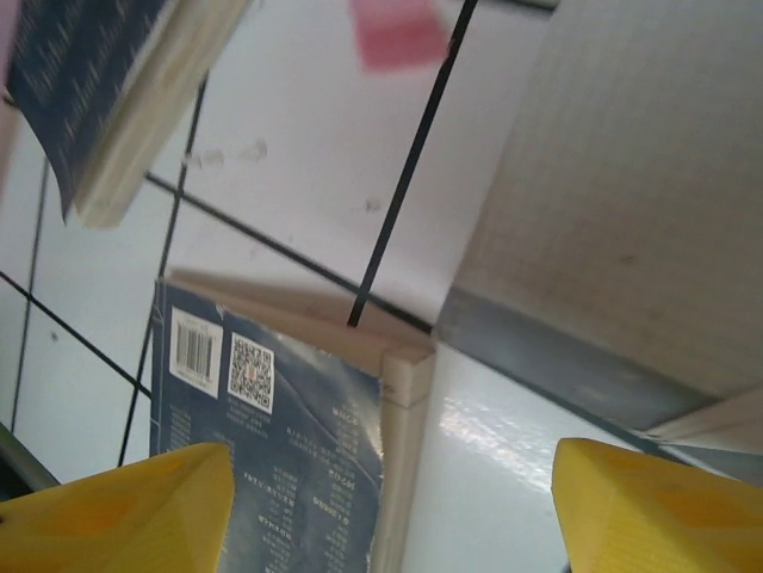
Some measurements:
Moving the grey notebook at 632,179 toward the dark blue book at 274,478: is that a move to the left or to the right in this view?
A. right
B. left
B. left
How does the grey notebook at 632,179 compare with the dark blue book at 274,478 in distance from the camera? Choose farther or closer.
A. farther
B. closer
B. closer
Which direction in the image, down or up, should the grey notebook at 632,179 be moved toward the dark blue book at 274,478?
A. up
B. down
B. down
